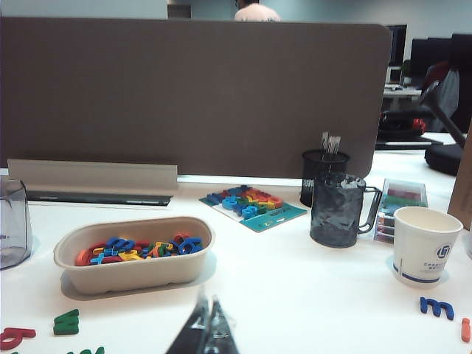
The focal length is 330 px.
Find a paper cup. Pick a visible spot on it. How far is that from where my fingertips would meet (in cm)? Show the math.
Where the fingertips would meet: at (209, 306), depth ≈ 9.6 cm
Paper cup: at (424, 247), depth ≈ 39.7 cm
Ahead = object depth − fingertip depth = 39.7 − 9.6 = 30.1 cm
Right of the fingertips ≈ 22.5 cm
Down from the fingertips ≈ 4.7 cm
Total distance = √(ahead² + right² + down²) = √(30.1² + 22.5² + 4.7²) = 37.9 cm
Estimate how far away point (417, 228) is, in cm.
39.2
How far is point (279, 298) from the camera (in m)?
0.398
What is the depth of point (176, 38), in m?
0.659
